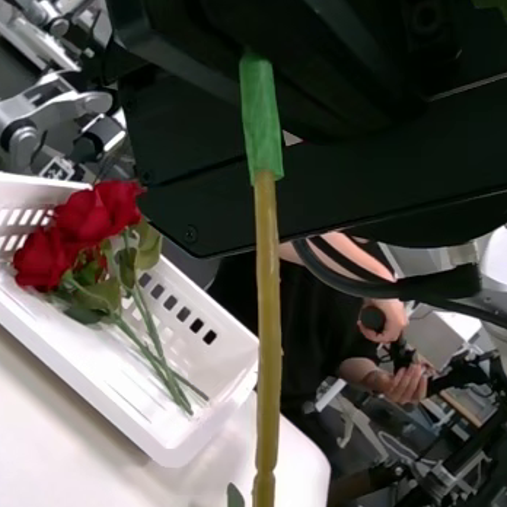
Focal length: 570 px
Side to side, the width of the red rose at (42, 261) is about 7.7 cm.
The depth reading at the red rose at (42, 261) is 67.3 cm.
